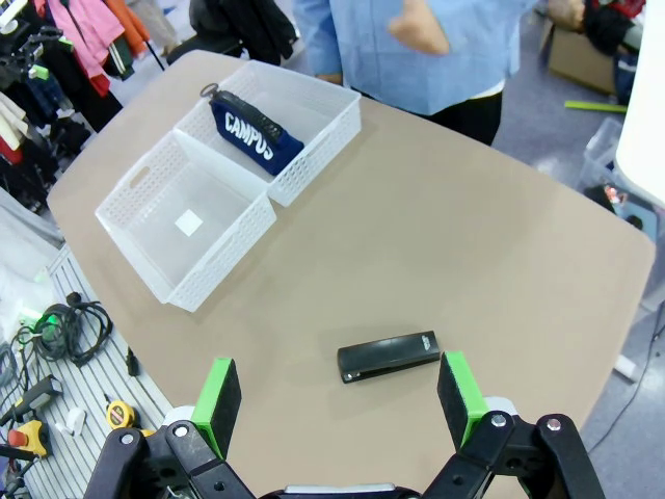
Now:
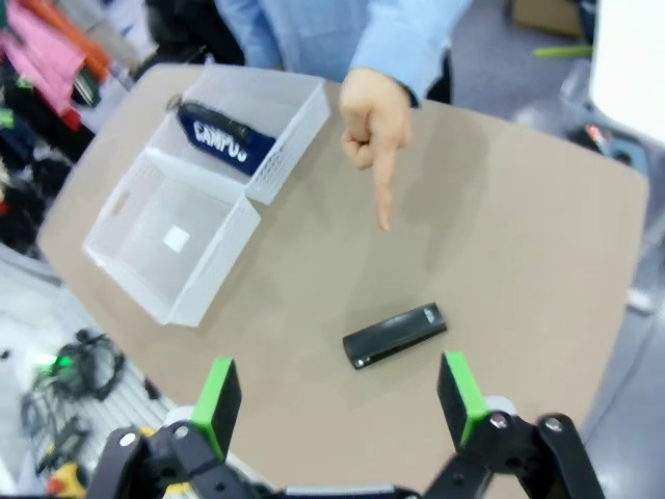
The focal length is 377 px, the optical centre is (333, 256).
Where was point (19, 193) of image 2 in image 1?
[34, 146]
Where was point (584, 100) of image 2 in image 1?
[607, 159]
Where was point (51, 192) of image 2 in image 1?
[67, 155]
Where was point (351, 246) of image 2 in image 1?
[360, 262]
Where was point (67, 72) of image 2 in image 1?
[106, 39]
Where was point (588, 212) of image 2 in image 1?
[594, 268]
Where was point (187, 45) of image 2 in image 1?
[227, 36]
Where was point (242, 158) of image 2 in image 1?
[268, 156]
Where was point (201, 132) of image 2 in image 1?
[231, 123]
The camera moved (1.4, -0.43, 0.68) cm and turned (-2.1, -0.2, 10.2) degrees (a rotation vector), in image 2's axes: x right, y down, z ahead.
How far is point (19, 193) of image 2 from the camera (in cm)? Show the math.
Same point in image 1: (34, 146)
Lens distortion: too large to triangulate
Depth by eye ~ 205.3 cm
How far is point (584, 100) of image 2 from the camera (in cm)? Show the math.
Same point in image 1: (607, 159)
Lens distortion: too large to triangulate
Depth by eye ~ 139.9 cm
